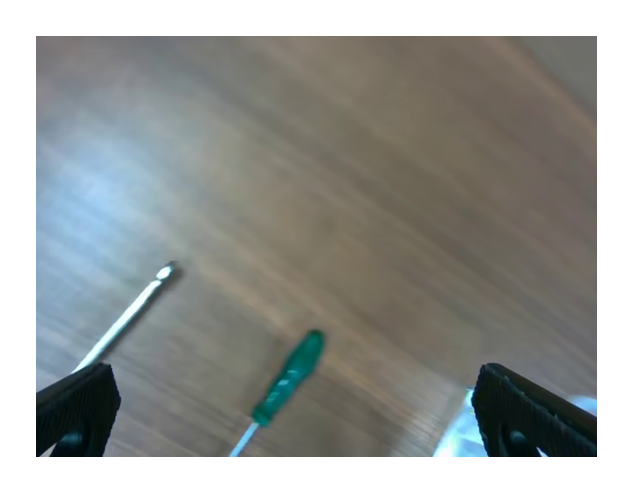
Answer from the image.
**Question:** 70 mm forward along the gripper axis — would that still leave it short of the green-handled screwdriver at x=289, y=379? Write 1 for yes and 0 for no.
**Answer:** 1

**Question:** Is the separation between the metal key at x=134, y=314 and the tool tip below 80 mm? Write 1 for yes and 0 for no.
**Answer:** 0

